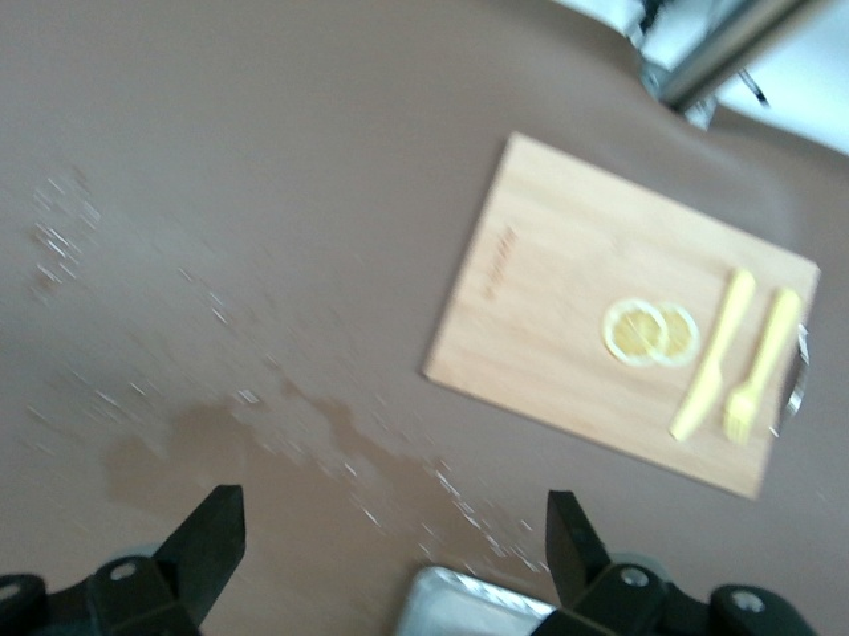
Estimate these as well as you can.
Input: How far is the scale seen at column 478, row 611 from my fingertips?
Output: About 30 centimetres
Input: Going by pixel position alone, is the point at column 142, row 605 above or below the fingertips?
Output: Below
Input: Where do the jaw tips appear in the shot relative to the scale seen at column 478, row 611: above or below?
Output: Above
